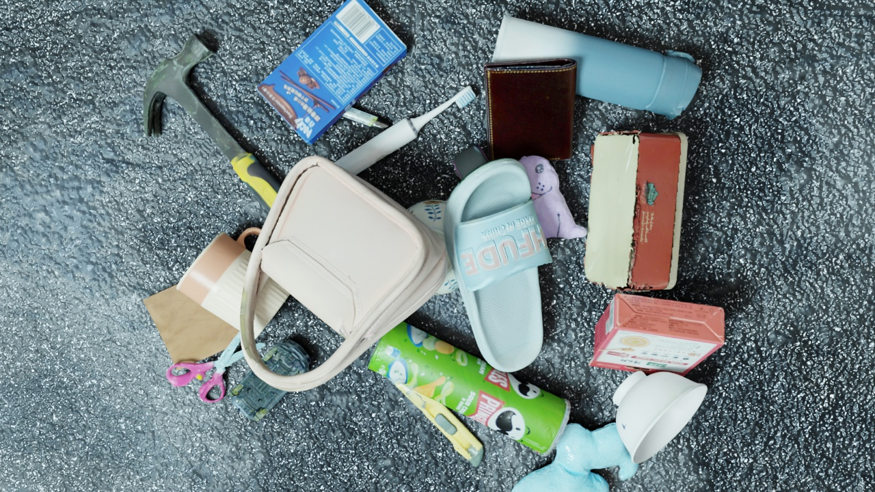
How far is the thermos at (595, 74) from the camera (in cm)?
67.9
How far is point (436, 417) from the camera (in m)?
0.77
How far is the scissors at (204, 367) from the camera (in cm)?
78.0
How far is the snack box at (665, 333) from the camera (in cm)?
70.3
